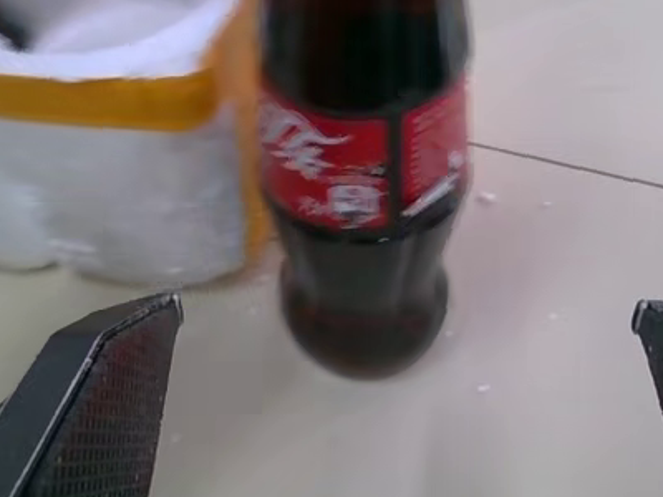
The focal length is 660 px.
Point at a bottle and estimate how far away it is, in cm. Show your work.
Location: (365, 252)
Opposite edges: (261, 130), (466, 130)
Span in pixels = 466 - 261 = 205 px
Real span: about 5.0 cm
Distance = focal length * real span / span in pixels = 660 * 5.0 / 205 = 16.1 cm
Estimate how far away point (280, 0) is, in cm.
13.5
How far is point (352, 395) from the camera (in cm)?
22.5
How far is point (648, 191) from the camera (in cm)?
27.7
